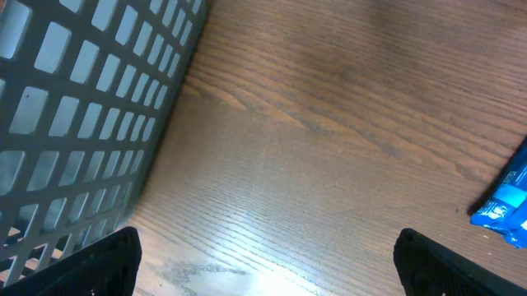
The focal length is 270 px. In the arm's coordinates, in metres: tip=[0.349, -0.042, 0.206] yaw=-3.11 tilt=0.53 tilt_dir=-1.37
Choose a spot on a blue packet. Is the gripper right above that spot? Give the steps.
Blue packet: at (500, 216)
Spot straight below the gripper: (283, 189)
Offset right in the image ≈ 0.217 m
Offset up in the image ≈ -0.021 m
Image right, in the arm's axes = (cos(yaw), sin(yaw)) = (cos(-3.11), sin(-3.11)) = (-1.000, -0.032)
Image up, in the arm's axes = (-sin(yaw), cos(yaw)) = (0.032, -1.000)
Move = offset right × image right + offset up × image up = 0.217 × (-1.000, -0.032) + (-0.021) × (0.032, -1.000) = (-0.218, 0.014) m
New position = tip + move = (0.349, -0.042) + (-0.218, 0.014) = (0.131, -0.028) m
Distance to move = √((-0.218)² + 0.014²) = 0.218 m
Lined up (within 0.02 m)? 0.218 ≥ 0.02, so no
